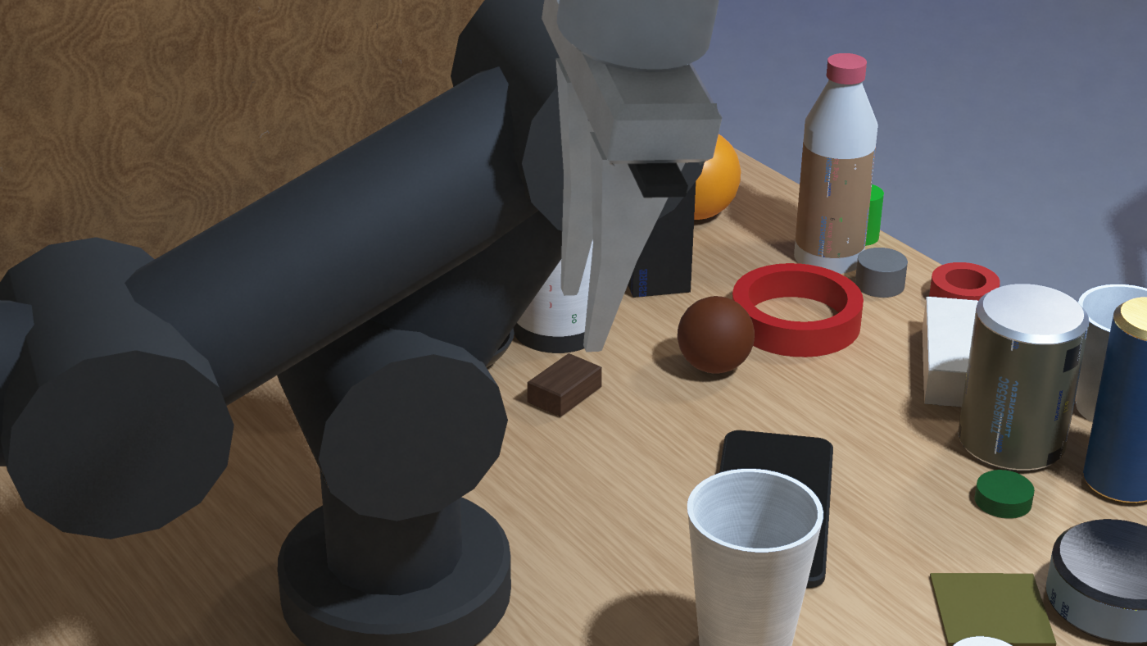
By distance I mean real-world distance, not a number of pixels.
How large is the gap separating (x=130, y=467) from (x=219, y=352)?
2.79 inches

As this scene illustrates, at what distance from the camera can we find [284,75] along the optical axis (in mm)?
1540

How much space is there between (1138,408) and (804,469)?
0.721ft

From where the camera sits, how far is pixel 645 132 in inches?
26.34

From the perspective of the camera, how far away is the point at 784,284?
1.43 meters

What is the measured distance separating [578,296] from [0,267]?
482mm

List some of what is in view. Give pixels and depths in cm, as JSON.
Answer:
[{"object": "cap", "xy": [1004, 493], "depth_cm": 119.7}, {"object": "ball", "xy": [715, 334], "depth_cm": 130.4}]

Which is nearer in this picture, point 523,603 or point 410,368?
point 410,368

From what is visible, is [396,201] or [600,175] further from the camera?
[396,201]

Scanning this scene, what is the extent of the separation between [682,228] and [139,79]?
0.46 m

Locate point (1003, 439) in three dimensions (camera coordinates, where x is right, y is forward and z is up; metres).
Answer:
(0.290, 1.224, -0.078)

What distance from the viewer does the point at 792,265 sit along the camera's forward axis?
1.43 meters

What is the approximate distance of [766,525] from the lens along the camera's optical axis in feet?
3.52

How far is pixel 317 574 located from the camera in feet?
3.56

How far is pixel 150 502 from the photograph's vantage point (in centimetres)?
89.7

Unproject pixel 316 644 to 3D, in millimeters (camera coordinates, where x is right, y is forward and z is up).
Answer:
(-152, 1070, -190)

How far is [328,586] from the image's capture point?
1.08 meters

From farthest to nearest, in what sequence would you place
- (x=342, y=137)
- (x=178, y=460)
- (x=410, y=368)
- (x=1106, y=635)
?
(x=342, y=137) → (x=1106, y=635) → (x=410, y=368) → (x=178, y=460)
